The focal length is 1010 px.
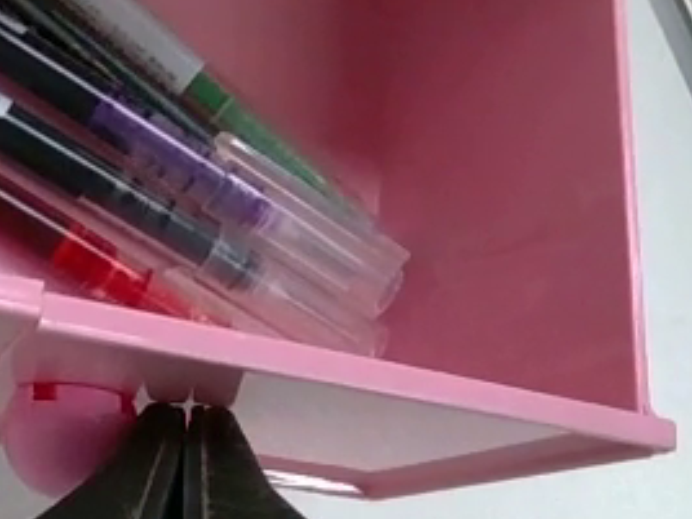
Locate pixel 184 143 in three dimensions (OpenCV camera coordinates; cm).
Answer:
(-3.0, -2.1, 18.7)

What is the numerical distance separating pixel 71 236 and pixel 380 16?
3.73 inches

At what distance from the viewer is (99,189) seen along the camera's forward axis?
177mm

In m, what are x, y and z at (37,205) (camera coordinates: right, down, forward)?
(-0.054, -0.010, 0.173)

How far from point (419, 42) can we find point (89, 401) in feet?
0.401

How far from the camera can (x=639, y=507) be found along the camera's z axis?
0.359 meters

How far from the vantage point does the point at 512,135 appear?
0.610 ft

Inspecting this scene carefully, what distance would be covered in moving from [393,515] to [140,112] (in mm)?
166

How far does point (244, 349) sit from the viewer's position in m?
0.117

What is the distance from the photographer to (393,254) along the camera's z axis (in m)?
0.203

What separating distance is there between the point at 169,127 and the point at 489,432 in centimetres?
8.5

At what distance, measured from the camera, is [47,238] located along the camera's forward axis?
17.2cm

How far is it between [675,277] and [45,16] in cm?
29.4

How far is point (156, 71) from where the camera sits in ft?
0.632

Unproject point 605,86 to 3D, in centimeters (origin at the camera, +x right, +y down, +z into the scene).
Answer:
(4.1, -2.7, 16.9)

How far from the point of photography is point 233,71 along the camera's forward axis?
0.210 meters

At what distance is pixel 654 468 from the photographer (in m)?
0.370
